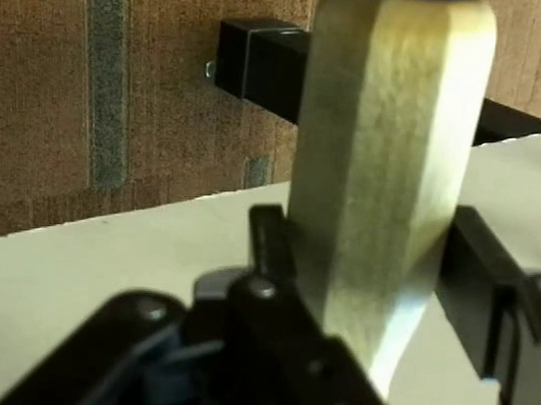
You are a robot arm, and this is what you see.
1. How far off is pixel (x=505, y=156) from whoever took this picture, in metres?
0.648 m
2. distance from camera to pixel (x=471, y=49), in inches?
5.5 in
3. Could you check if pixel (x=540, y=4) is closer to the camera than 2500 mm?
yep
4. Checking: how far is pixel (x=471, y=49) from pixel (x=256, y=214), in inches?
2.1 in
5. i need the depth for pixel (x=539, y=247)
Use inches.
19.5 in
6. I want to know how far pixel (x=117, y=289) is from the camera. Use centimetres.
38.4 cm
